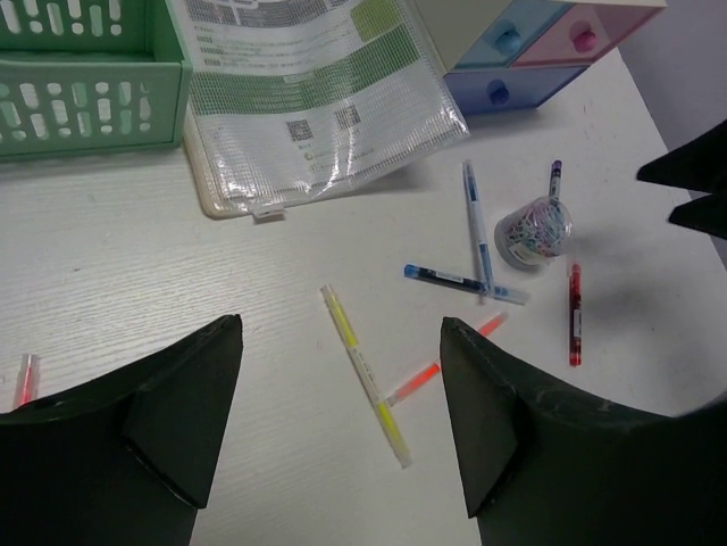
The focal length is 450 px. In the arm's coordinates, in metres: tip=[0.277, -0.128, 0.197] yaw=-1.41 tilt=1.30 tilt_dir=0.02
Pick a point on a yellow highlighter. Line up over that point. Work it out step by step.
Yellow highlighter: pixel (366, 375)
Spot straight below the gripper: (228, 392)
Gap right in the image ≈ 0.102 m
Gap up in the image ≈ 0.018 m
Image right, in the arm's axes = (cos(yaw), sin(yaw)) = (cos(-1.41), sin(-1.41)) = (0.160, -0.987)
Image up, in the arm's axes = (-sin(yaw), cos(yaw)) = (0.987, 0.160)
Move = gap right · image right + gap up · image up = 0.102 · (0.160, -0.987) + 0.018 · (0.987, 0.160) = (0.034, -0.098) m
Target = tip + move = (0.277, -0.128) + (0.034, -0.098) = (0.311, -0.226) m
Distance to move = √(0.034² + (-0.098)²) = 0.104 m
Lined up before moving (within 0.02 m)? 0.104 ≥ 0.02, so no
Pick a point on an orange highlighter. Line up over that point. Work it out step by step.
Orange highlighter: pixel (426, 375)
Spot straight below the gripper: (228, 392)
Gap right in the image ≈ 0.161 m
Gap up in the image ≈ 0.023 m
Image right, in the arm's axes = (cos(yaw), sin(yaw)) = (cos(-1.41), sin(-1.41)) = (0.160, -0.987)
Image up, in the arm's axes = (-sin(yaw), cos(yaw)) = (0.987, 0.160)
Move = gap right · image right + gap up · image up = 0.161 · (0.160, -0.987) + 0.023 · (0.987, 0.160) = (0.048, -0.155) m
Target = tip + move = (0.277, -0.128) + (0.048, -0.155) = (0.325, -0.283) m
Distance to move = √(0.048² + (-0.155)²) = 0.162 m
Lined up before moving (within 0.02 m)? 0.162 ≥ 0.02, so no
